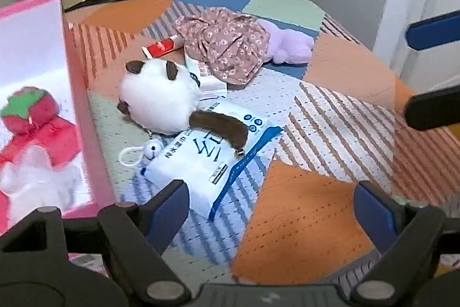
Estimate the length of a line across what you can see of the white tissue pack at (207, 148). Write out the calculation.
Actual size ~ 6.7 cm
Endpoints: (184, 131), (239, 173)
Apparent size = sqrt((239 - 184)**2 + (173 - 131)**2) = 69 px
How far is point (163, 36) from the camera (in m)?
0.477
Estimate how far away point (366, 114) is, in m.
0.404
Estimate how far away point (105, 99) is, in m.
0.388
